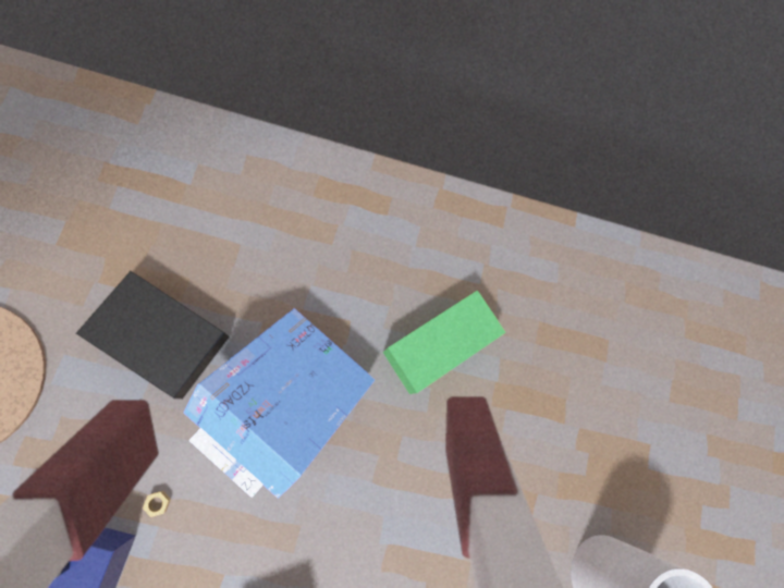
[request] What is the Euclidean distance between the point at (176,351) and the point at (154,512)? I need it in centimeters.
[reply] 10.0
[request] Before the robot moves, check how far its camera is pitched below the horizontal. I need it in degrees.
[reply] 74
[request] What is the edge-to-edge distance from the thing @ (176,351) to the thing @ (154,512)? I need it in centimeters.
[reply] 5.7
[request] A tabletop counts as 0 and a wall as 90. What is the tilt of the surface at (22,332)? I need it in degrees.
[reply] 0
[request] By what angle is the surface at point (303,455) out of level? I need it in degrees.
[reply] 36
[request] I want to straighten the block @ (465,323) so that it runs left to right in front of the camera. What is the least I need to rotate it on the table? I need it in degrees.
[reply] 33
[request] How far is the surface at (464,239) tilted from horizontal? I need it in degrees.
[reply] 0
